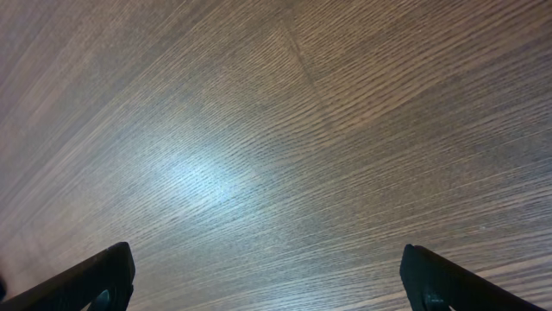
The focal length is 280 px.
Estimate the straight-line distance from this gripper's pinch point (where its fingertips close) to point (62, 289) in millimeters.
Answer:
58

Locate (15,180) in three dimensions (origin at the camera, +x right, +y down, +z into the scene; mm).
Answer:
(-367, 36, 395)

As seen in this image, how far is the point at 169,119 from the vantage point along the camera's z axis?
0.887 ft

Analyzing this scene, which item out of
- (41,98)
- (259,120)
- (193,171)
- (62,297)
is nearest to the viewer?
(62,297)

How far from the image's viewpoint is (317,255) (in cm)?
22.4

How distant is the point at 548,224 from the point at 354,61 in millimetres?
154

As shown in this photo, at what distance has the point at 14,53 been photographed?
36.4cm

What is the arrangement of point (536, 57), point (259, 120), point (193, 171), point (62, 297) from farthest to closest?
point (193, 171) > point (259, 120) > point (536, 57) > point (62, 297)

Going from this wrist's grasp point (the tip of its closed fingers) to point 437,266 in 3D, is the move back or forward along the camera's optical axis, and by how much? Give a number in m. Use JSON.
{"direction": "back", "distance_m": 0.018}

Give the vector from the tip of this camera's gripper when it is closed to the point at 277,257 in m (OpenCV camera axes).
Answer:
(0.003, 0.053, 0.144)

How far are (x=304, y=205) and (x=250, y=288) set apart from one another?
0.317ft

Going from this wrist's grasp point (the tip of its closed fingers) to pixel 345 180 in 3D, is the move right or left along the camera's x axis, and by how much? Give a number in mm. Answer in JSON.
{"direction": "right", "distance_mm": 54}

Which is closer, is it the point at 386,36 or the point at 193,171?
the point at 386,36

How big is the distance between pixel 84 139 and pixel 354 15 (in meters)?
0.316

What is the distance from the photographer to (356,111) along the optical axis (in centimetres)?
20.1

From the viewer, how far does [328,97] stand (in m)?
0.208

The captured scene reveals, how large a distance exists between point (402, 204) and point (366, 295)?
77 mm

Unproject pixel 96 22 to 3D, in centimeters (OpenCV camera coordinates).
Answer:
(-19.0, -14.2, 29.7)

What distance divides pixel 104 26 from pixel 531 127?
37.5cm

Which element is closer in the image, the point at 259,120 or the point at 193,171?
the point at 259,120

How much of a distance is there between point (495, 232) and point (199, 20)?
0.901 feet

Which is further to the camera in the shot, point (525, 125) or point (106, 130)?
point (106, 130)

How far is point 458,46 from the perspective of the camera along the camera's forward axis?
0.173 m

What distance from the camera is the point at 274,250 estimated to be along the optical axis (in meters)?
0.239

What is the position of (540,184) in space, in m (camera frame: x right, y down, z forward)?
(0.158, 0.018, 0.164)

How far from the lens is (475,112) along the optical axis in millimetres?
173

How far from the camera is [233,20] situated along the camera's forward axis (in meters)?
0.233
